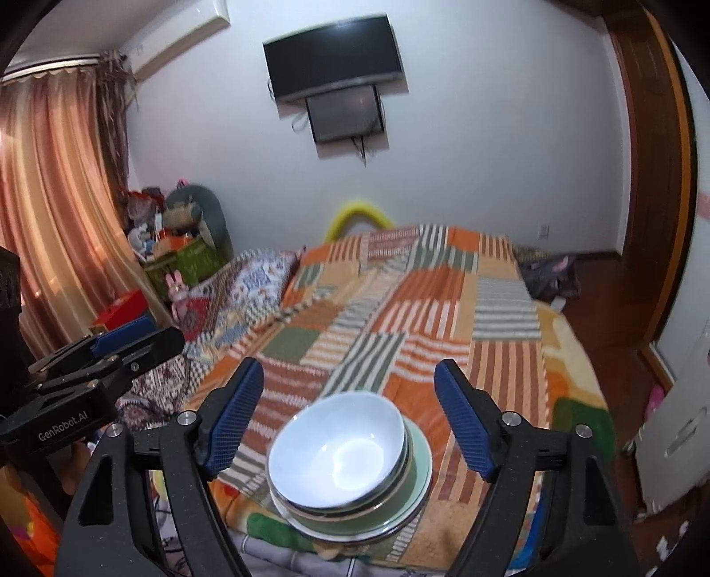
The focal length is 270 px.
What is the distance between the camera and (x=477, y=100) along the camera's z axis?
1.139m

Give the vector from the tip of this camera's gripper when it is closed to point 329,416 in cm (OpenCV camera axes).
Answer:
(-2.1, 10.1, 16.1)

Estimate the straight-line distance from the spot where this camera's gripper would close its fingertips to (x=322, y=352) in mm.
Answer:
396

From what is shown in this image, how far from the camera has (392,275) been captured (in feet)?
2.488

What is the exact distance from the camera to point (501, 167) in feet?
4.364

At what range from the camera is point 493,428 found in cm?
7.4

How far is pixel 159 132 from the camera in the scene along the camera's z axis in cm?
140.2

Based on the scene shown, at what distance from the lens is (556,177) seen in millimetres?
1271

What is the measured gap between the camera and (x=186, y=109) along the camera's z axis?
1.320m

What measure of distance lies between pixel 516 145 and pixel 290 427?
5.843 ft

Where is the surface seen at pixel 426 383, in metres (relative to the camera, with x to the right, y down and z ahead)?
(0.118, 0.132, 0.385)

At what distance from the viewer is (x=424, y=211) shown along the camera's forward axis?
5.120ft

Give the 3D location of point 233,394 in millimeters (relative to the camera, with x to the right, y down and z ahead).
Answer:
(-44, 38, 94)

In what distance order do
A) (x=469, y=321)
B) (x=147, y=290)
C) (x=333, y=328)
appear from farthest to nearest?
(x=147, y=290) > (x=333, y=328) > (x=469, y=321)

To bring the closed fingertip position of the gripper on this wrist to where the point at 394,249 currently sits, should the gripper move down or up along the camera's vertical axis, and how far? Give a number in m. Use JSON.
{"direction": "up", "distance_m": 0.183}

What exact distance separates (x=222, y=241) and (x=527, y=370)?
1.790 m

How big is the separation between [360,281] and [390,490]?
0.609 m

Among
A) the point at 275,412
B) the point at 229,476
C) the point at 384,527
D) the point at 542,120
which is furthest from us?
the point at 542,120

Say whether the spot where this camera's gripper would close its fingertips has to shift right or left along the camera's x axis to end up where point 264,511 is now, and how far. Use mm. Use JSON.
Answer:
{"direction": "left", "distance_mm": 102}

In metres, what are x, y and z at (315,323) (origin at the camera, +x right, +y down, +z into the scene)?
(-0.071, 0.062, 0.608)

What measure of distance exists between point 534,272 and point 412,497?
4.873ft

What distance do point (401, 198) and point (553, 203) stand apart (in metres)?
1.061

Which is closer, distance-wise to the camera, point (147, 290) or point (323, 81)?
point (323, 81)

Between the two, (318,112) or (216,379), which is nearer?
(216,379)

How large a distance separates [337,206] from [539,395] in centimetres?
152.3

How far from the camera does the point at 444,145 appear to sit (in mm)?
1326

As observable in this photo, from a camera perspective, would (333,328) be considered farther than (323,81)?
No
